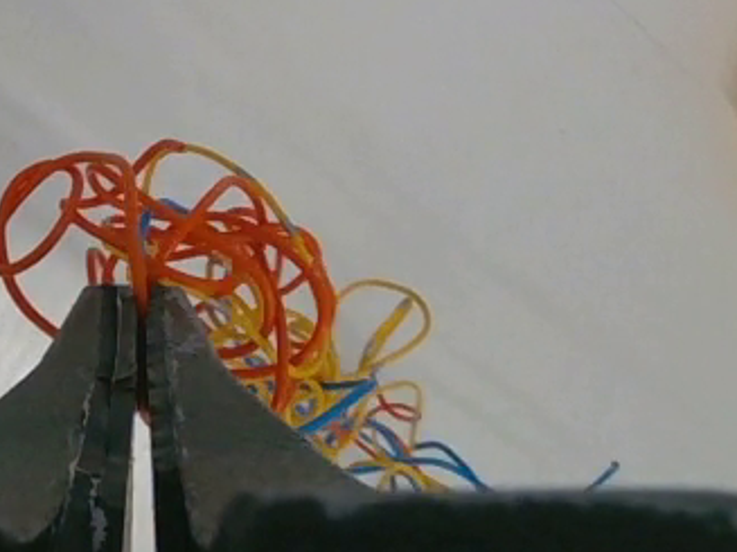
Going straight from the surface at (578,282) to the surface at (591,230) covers 0.8 in.
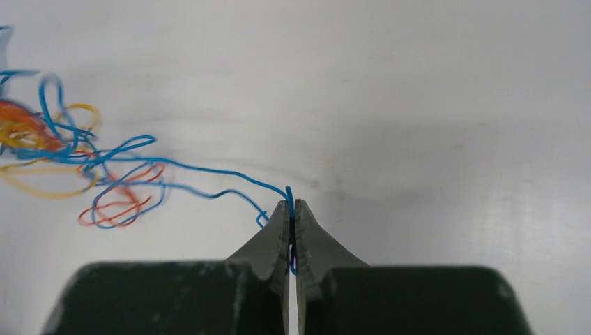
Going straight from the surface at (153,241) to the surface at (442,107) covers 9.5 in.
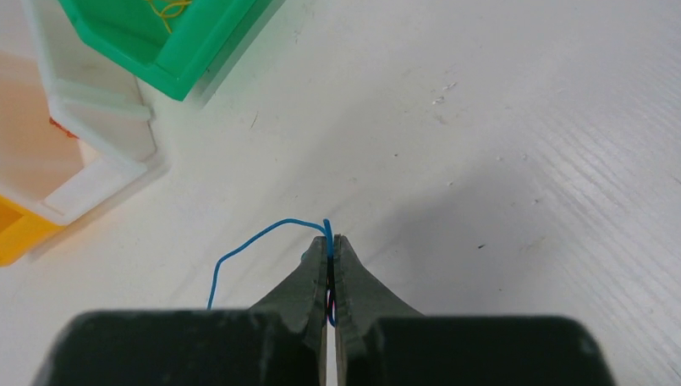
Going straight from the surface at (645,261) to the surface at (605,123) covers 2.7 in.
